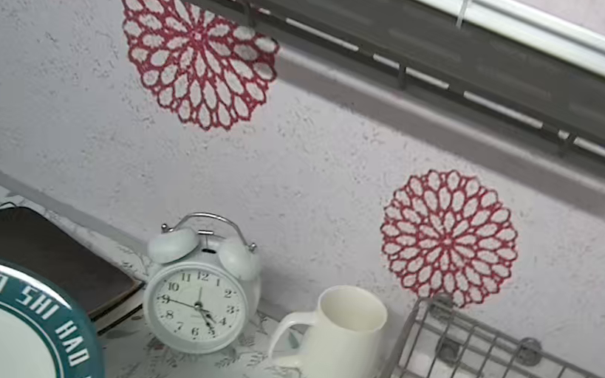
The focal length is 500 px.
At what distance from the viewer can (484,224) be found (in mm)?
550

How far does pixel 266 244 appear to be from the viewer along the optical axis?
2.292 feet

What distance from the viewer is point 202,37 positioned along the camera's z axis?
2.132ft

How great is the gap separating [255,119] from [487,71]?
1.020ft

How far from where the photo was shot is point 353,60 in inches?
18.10

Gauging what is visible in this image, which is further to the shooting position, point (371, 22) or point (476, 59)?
point (371, 22)

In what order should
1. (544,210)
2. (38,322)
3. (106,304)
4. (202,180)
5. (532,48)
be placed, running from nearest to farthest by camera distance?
(38,322), (532,48), (544,210), (106,304), (202,180)

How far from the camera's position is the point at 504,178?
20.65 inches

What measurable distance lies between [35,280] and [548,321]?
1.656ft

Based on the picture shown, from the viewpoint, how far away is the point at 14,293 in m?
0.39

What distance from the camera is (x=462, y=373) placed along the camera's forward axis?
1.967ft

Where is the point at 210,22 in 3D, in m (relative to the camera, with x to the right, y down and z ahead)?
(-0.098, -0.179, 0.639)

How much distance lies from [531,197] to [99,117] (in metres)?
0.57

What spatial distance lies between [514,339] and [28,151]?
72.3 cm

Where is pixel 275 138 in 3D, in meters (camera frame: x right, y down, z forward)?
(-0.025, -0.057, 0.645)

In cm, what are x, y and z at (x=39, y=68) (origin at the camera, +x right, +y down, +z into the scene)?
(-33.1, -14.4, 77.4)

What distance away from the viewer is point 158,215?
76.3 cm

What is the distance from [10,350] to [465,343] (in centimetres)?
44.1

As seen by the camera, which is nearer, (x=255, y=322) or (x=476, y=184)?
(x=476, y=184)

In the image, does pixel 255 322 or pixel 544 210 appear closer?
pixel 544 210

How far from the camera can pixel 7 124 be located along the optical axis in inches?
32.80

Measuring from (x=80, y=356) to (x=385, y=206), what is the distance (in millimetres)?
351

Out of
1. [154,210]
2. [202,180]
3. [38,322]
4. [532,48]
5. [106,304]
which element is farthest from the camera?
[154,210]
